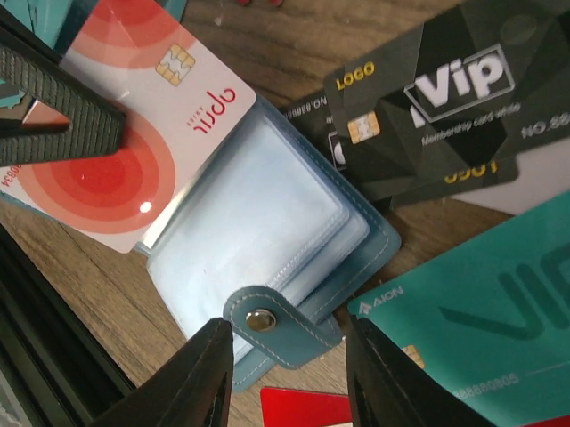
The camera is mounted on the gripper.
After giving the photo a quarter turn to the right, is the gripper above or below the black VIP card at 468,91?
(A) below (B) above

B

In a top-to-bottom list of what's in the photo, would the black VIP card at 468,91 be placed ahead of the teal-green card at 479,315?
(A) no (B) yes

B

